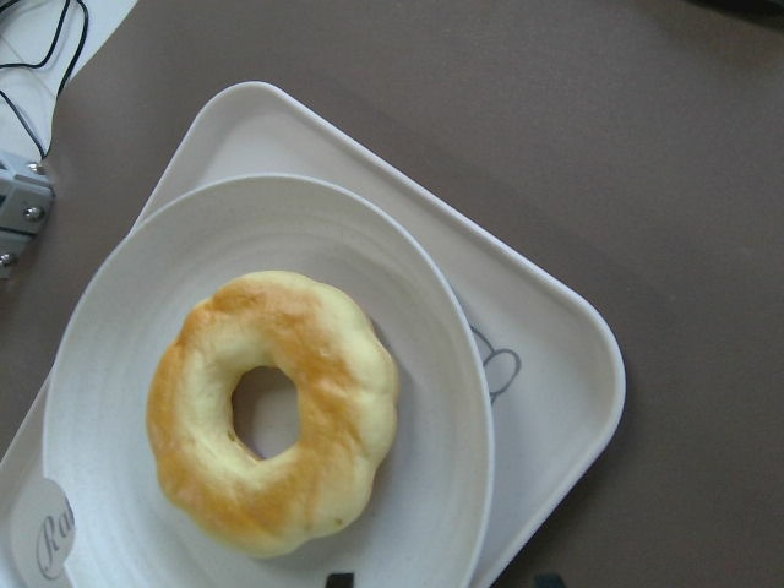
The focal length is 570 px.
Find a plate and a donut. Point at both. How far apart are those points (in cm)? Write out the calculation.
Plate: pixel (418, 535), depth ≈ 19.7 cm
Donut: pixel (292, 324), depth ≈ 20.0 cm
Offset across the image ≈ 8.6 cm
Depth offset = 20.0 - 19.7 = 0.3 cm
Straight-line distance = √(offset across the image² + depth offset²) = √(8.6² + 0.3²) = 8.6 cm
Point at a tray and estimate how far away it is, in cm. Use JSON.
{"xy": [548, 349], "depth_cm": 18.6}
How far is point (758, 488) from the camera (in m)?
0.160
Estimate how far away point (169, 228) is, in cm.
24.6
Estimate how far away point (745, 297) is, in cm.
16.7
